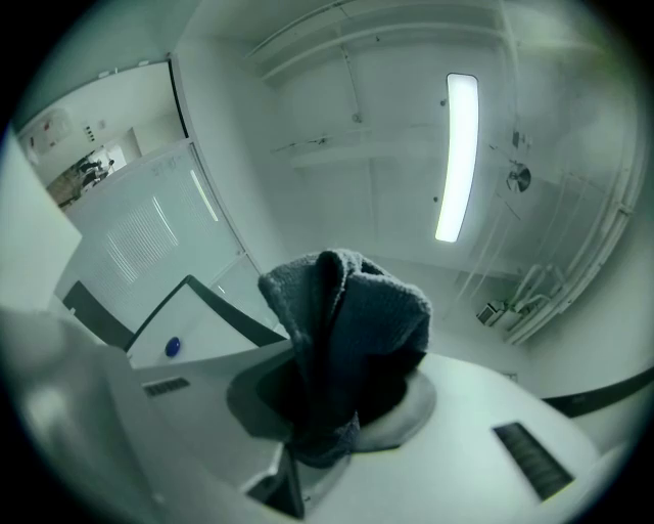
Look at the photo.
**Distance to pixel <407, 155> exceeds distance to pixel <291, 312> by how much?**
1.34 metres.

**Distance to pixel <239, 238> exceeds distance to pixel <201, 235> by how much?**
0.36 metres.

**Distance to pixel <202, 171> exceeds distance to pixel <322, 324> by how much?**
1.01 metres.

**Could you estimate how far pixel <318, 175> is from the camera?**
2.11 metres.

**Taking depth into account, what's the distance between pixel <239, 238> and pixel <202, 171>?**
0.81 metres.

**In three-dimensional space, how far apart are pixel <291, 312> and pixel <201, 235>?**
1.73 metres.

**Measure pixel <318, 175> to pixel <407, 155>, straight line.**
1.25 metres.

